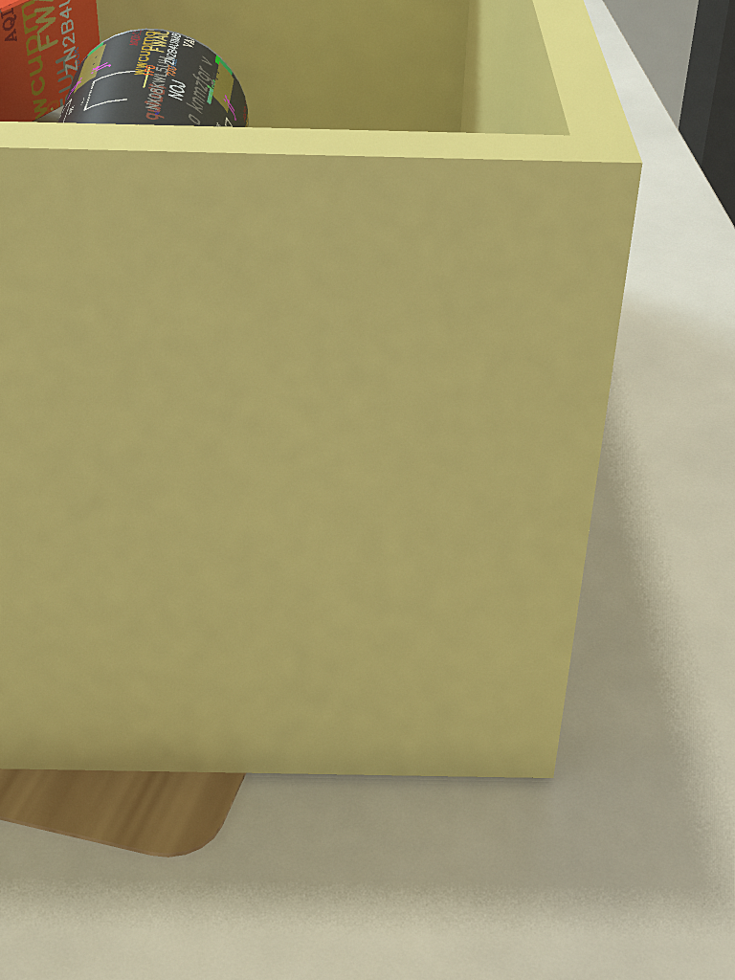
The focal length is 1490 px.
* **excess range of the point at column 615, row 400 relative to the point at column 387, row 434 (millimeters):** 213
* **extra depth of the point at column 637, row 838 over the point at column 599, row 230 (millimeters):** 78
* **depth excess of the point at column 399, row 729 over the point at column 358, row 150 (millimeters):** 89
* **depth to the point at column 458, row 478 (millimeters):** 329
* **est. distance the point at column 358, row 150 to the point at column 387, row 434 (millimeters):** 64
